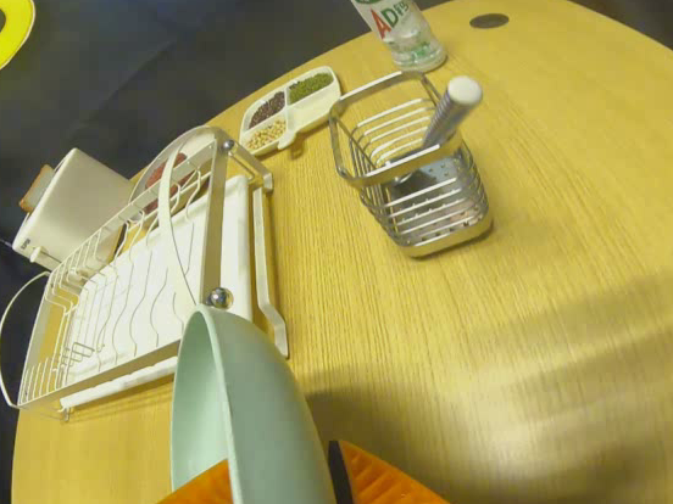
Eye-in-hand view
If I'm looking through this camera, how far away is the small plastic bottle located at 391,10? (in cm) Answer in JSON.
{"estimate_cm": 33.6}

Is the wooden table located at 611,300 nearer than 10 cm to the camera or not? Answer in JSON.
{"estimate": false}

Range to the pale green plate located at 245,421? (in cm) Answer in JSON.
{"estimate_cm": 8.8}

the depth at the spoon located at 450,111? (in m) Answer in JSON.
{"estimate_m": 0.150}

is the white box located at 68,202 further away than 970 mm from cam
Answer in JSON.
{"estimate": false}

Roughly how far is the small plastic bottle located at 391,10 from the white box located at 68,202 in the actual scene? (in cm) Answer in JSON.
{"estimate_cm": 54.4}

